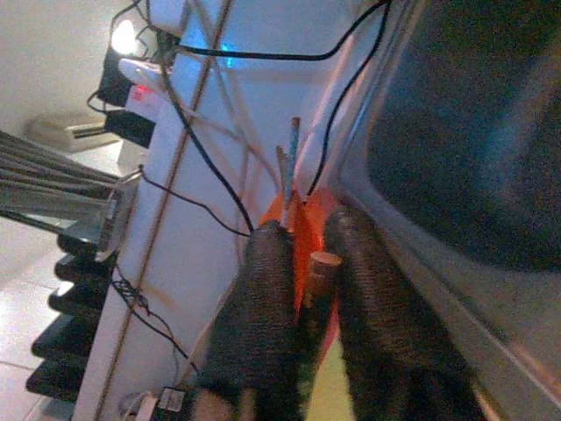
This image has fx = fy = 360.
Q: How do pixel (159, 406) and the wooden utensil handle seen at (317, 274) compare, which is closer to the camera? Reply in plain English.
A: Going with the wooden utensil handle seen at (317, 274).
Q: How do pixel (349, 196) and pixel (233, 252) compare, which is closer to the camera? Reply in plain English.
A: Going with pixel (349, 196).
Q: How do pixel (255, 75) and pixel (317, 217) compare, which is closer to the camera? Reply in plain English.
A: Going with pixel (317, 217).
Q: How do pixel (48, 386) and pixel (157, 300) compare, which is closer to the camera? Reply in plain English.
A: Going with pixel (157, 300).
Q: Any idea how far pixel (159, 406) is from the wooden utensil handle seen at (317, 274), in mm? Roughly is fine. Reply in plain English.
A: Approximately 581 mm.
